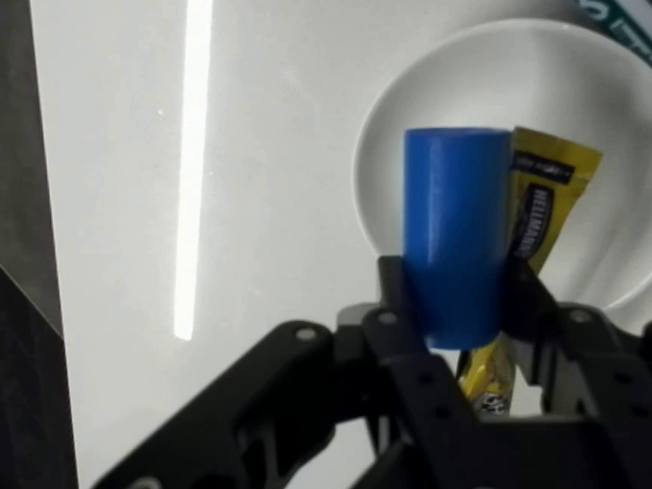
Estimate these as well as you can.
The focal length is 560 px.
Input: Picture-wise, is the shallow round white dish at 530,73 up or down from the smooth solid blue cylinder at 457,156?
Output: Up.
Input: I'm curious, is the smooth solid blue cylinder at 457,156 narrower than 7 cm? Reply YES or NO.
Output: YES.
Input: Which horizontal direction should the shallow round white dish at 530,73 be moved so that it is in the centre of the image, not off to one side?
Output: Left.
